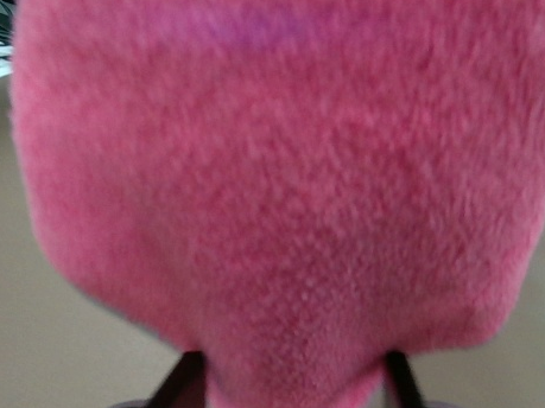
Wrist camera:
distance camera the fuzzy towel at column 292, row 119
[millimeters]

about 96 mm

Do the fingers need to come up or go down in the wrist cam's view to aim at the fuzzy towel at column 292, row 119?

up

